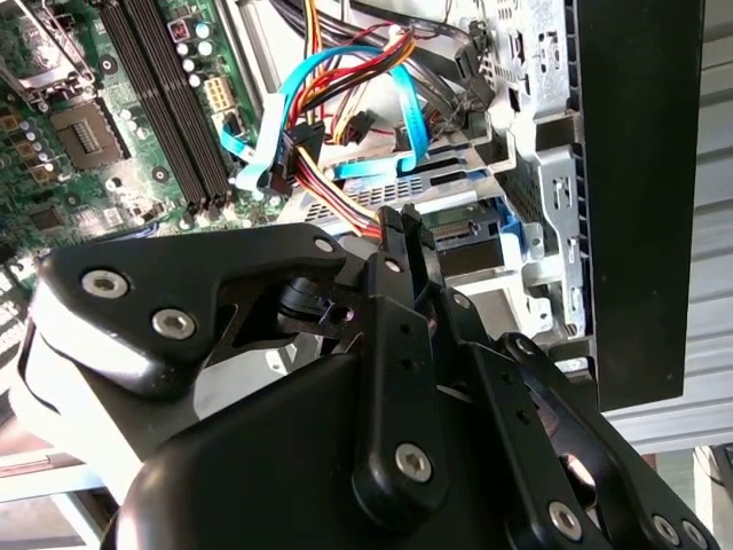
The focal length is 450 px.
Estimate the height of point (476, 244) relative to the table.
Around 14.8 centimetres
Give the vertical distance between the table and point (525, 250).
Around 15.3 centimetres
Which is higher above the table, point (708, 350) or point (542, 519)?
Point (542, 519)
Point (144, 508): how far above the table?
Around 28.6 centimetres
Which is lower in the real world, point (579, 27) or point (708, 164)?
Point (708, 164)
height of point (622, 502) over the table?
Around 26.3 centimetres
